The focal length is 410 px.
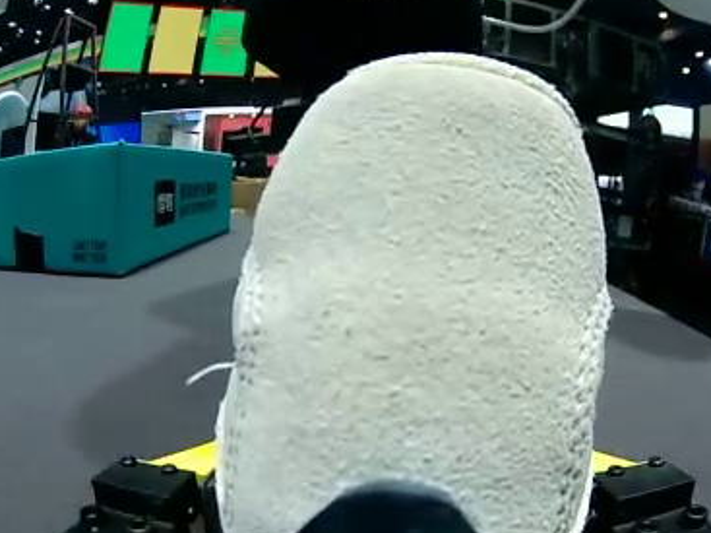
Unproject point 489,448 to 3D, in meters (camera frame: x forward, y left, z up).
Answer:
(0.052, -0.018, -0.026)

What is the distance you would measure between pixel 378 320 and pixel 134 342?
24.6 cm

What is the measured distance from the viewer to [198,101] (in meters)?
4.72

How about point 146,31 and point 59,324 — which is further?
point 146,31

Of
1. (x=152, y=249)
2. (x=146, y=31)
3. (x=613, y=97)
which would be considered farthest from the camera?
(x=146, y=31)

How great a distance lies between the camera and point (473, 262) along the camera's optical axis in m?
0.06

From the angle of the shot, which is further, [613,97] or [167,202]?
[613,97]

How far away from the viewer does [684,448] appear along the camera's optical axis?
140 millimetres

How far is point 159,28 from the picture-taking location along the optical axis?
13.716 feet

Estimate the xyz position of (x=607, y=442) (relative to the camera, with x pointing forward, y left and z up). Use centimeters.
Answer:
(15.6, -11.9, -8.4)

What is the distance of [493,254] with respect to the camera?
2.32 inches

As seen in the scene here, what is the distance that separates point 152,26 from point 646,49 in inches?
209.44

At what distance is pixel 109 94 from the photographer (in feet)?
14.01

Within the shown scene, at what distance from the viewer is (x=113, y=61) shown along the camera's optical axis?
4016mm

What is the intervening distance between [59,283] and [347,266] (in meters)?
0.44

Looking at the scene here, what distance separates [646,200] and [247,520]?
120.07 inches

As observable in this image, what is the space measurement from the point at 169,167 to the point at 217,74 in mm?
5035

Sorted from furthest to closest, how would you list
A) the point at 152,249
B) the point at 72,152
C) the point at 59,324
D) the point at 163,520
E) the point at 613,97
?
the point at 613,97 > the point at 152,249 > the point at 72,152 > the point at 59,324 > the point at 163,520

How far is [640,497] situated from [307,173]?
0.08m

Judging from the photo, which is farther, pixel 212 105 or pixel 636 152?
pixel 212 105

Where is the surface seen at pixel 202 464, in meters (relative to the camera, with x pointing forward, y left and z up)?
(0.085, 0.038, -0.046)

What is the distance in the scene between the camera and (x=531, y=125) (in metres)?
0.06

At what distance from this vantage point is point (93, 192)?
36.8 centimetres
